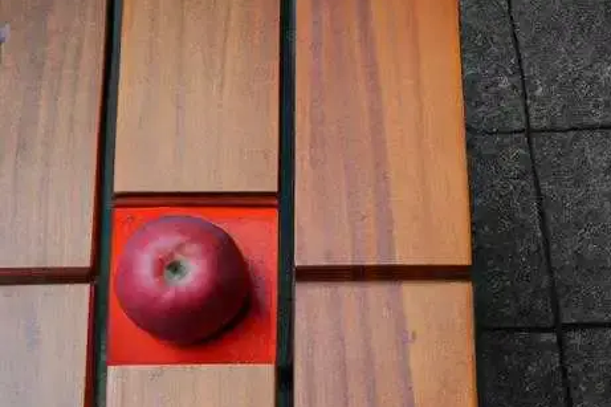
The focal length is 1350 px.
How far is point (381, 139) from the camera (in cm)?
88.7
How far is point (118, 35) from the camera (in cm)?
93.6
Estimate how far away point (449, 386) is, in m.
0.842
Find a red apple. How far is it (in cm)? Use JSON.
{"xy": [182, 279], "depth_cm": 80.3}
